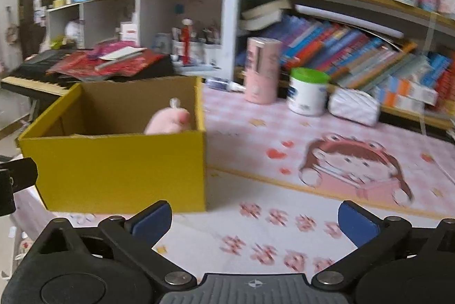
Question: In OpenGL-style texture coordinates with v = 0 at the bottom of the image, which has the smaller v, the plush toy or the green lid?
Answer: The plush toy

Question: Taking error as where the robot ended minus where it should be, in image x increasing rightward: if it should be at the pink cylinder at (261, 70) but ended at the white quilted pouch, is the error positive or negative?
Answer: Positive

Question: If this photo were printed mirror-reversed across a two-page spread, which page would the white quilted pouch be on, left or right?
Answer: Left

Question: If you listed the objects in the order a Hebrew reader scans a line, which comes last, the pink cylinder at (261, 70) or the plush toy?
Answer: The plush toy

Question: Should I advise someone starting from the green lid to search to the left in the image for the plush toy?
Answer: Yes

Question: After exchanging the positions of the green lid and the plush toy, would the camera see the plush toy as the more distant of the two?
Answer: Yes

